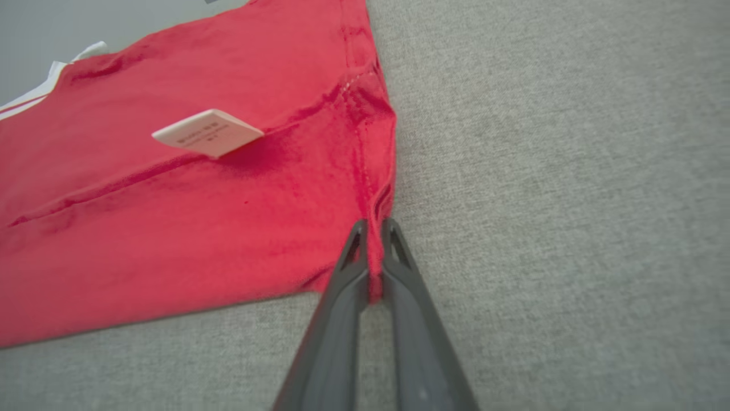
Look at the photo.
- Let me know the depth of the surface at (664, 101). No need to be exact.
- approx. 11 centimetres
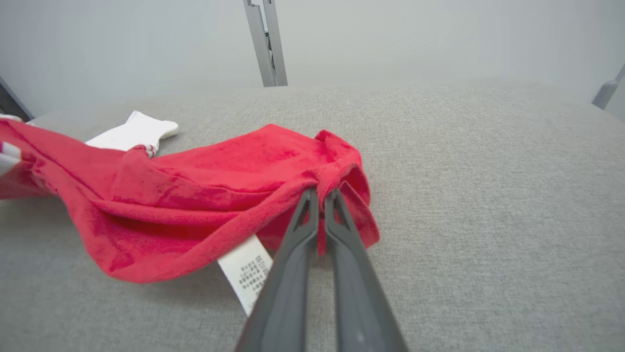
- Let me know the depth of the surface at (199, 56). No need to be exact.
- approx. 71 centimetres
